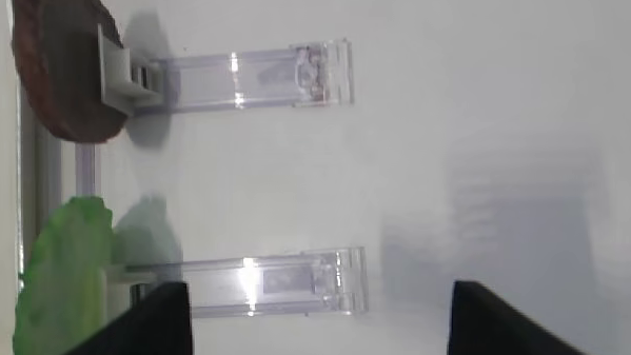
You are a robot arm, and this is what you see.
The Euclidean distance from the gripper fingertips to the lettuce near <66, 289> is 17.5 cm.
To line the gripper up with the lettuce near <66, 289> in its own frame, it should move 12.1 cm to the left and 5.9 cm down.
